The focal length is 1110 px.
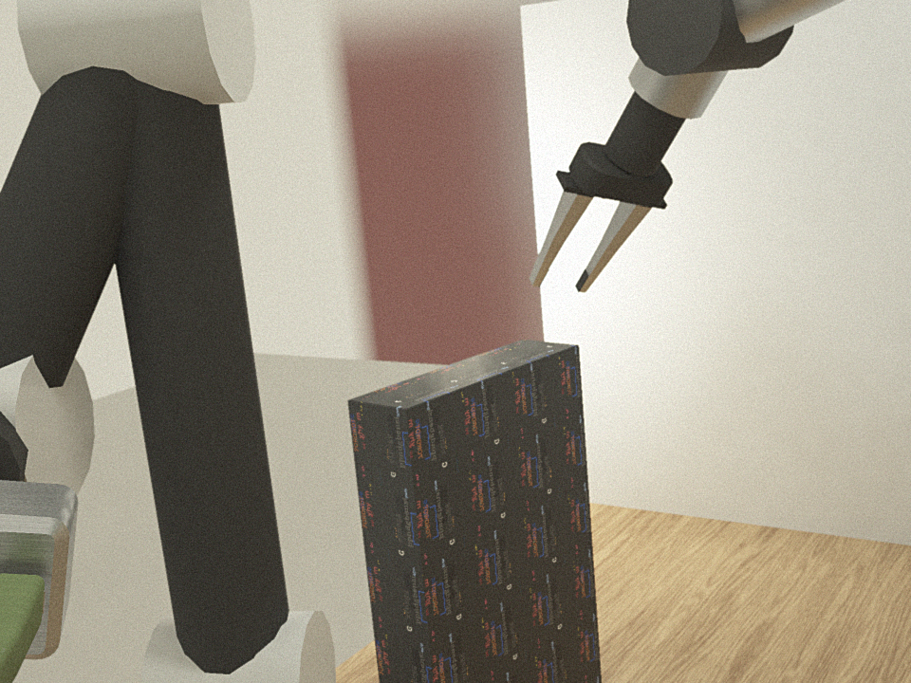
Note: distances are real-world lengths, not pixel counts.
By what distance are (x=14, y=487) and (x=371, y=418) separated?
340 mm

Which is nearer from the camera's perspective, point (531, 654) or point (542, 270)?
point (531, 654)

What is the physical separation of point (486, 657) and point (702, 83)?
1.470ft

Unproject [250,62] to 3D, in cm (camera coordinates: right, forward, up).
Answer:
(-10.5, 57.0, 14.3)

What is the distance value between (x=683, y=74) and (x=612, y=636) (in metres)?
0.507

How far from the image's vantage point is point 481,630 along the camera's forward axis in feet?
2.608

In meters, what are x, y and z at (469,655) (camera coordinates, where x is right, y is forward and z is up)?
(0.010, 0.787, -0.222)

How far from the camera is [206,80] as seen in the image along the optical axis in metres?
0.520

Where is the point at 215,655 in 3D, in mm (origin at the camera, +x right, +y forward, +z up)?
(-127, 592, -167)

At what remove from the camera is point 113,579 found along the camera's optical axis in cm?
360.3

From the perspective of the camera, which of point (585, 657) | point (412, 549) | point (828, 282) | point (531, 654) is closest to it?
point (412, 549)

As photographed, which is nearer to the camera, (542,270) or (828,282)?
(542,270)

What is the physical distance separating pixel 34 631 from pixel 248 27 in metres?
0.321

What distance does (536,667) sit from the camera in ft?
2.784

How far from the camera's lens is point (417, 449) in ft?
2.396

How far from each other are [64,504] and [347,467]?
4.142 m

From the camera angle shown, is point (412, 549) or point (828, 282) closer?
point (412, 549)

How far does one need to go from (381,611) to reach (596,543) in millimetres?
494

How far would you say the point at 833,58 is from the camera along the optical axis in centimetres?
108.4

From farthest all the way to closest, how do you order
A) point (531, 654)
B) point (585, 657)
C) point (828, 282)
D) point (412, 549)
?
point (828, 282) → point (585, 657) → point (531, 654) → point (412, 549)

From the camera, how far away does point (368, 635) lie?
120.51 inches

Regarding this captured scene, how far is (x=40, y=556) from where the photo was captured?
1.308 feet

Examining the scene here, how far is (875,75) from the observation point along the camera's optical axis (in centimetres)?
106.7
